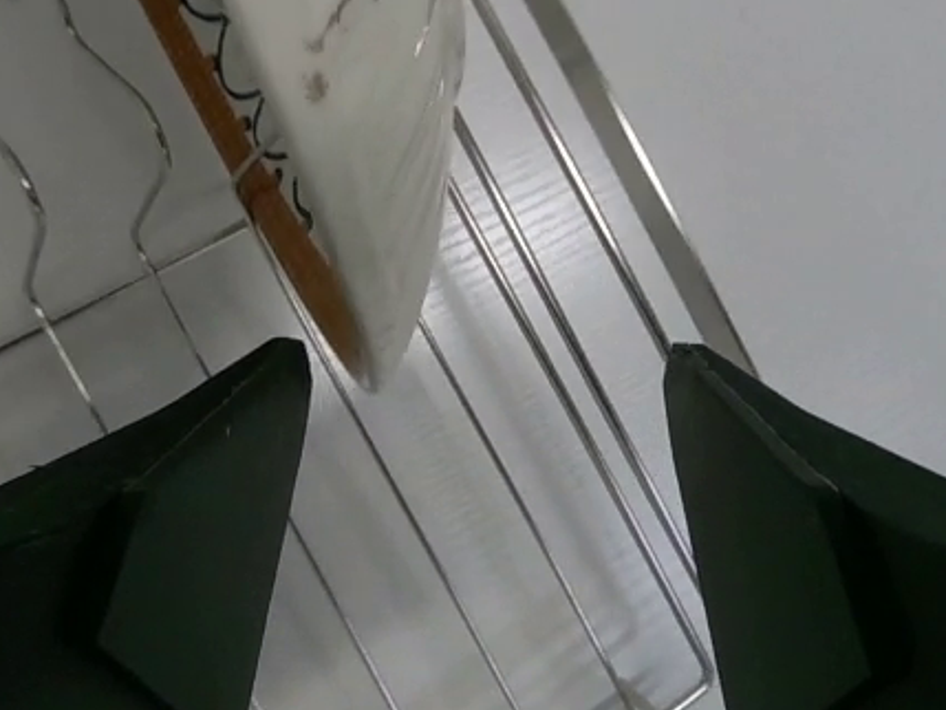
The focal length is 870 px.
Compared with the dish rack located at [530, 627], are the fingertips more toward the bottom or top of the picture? The fingertips are nearer the top of the picture than the dish rack located at [530, 627].
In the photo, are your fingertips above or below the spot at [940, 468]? In the photo, the fingertips are above the spot at [940, 468].
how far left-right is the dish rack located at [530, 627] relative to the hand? 0.014 metres to the right, more or less.
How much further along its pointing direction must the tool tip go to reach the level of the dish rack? Close to 0.007 metres.
